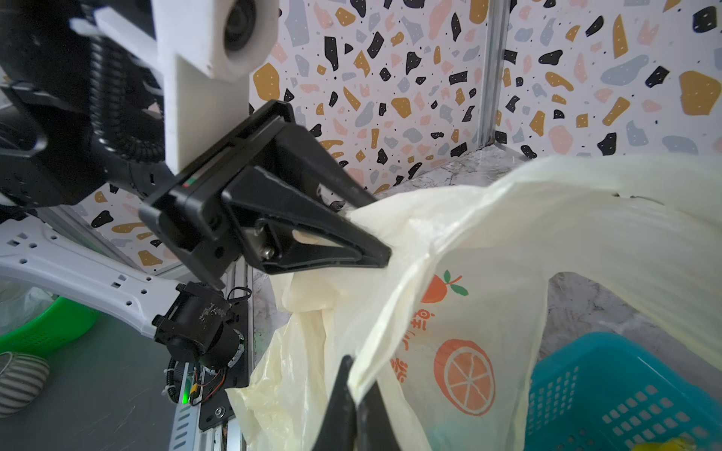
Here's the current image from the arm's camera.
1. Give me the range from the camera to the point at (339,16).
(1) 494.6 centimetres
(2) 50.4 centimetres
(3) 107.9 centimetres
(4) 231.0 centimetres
2
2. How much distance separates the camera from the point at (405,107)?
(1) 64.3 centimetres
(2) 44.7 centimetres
1
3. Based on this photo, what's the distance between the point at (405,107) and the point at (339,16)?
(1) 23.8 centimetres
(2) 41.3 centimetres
1
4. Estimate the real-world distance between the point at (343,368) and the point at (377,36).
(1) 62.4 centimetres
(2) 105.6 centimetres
1
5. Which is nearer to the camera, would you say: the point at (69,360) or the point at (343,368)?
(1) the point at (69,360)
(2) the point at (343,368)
2
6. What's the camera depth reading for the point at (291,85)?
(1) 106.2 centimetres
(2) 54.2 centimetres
2
